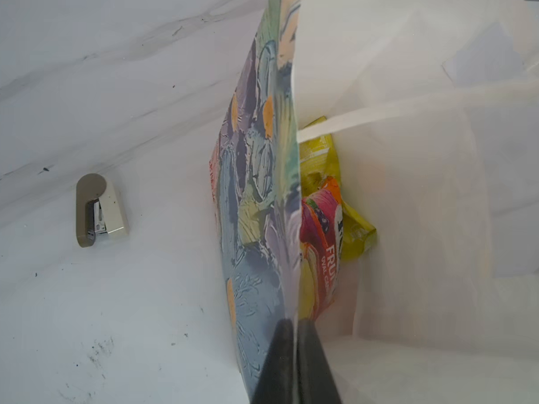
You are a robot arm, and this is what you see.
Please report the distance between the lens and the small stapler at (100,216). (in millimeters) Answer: 297 mm
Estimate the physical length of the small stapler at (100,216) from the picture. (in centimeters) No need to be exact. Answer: 6 cm
